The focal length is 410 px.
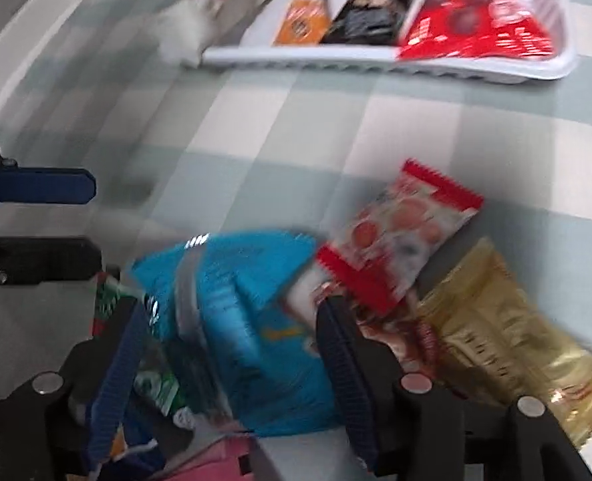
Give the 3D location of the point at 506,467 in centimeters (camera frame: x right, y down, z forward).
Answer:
(4.3, 4.6, 6.5)

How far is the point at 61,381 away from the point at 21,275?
0.245 ft

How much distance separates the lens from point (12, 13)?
459mm

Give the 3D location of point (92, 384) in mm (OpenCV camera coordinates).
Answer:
(-42, 32, 76)

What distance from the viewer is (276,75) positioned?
0.256 metres

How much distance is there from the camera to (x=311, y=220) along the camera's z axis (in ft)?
0.667

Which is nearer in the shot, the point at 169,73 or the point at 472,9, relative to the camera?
the point at 472,9

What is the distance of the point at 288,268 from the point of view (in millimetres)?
159

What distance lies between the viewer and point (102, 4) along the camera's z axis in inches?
17.10

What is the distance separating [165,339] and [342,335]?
0.077 meters

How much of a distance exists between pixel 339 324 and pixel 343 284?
0.211 ft

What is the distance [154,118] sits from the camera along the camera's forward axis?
0.931ft

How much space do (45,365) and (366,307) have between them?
0.674 feet

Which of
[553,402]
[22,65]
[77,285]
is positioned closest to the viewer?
[553,402]

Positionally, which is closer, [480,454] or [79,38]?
[480,454]

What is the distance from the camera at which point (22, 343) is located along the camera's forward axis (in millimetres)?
236

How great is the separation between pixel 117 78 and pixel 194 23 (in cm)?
14.2

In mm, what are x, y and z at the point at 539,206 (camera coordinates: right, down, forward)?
(113, -12, 164)

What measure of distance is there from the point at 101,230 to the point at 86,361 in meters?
0.193

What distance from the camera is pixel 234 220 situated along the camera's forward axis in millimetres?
219

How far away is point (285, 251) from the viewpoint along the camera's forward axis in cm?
16.2

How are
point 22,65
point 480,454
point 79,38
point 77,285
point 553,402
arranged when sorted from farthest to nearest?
point 22,65, point 79,38, point 77,285, point 553,402, point 480,454

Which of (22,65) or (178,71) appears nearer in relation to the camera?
(178,71)
